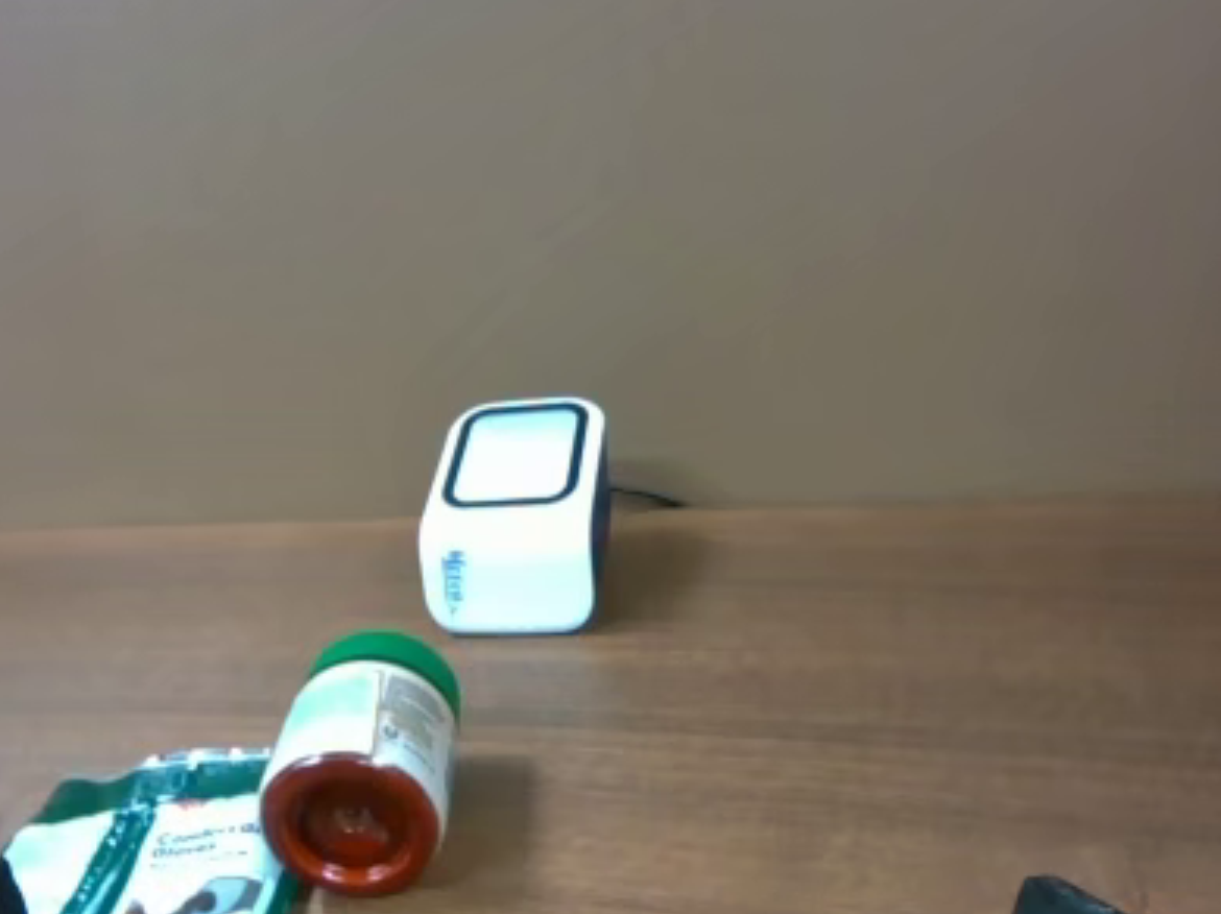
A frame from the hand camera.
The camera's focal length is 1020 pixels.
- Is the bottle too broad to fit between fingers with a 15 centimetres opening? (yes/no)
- No.
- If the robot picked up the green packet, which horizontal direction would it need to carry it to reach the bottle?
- Right.
